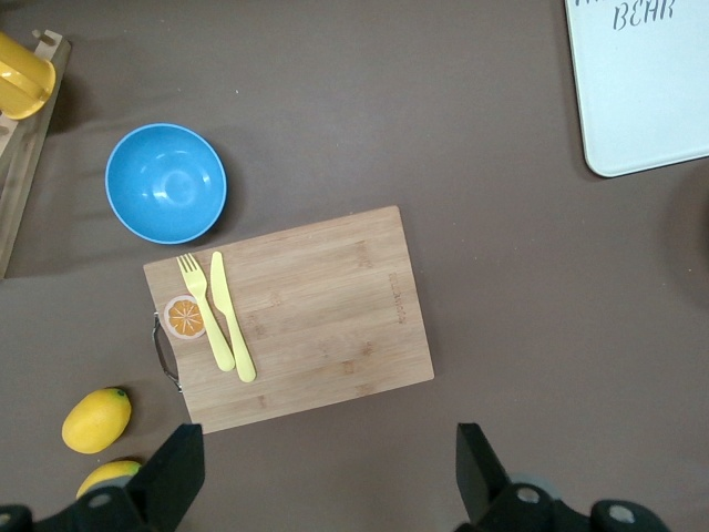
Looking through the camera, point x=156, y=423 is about 58.0cm away.
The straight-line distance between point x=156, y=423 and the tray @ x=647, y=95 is 78.4cm.
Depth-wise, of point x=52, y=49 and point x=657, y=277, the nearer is point x=52, y=49.
